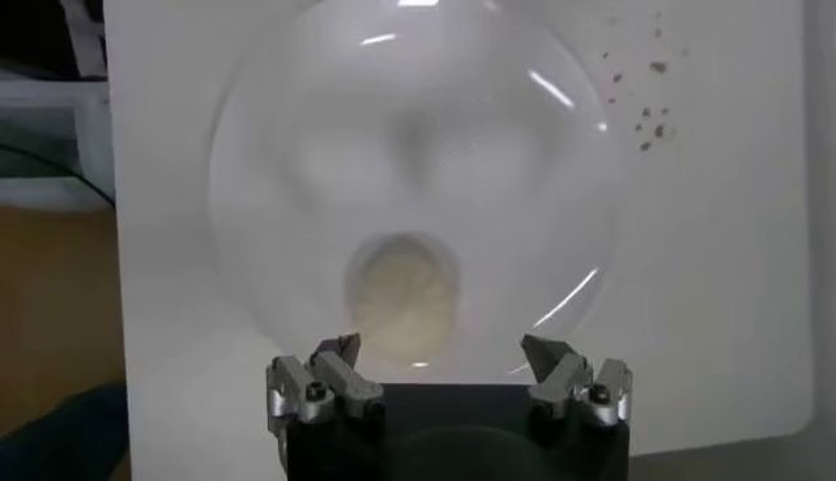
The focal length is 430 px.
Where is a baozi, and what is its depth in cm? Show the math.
Location: (402, 293)
Edge pixels: (402, 234), (402, 365)
Apparent size = 365 − 234 = 131 px
True size ≈ 10.3 cm
Depth = focal length × true size / apparent size = 430 × 10.3 / 131 = 33.8 cm
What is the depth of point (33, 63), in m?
0.69
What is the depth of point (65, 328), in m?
0.99
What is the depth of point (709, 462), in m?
0.39
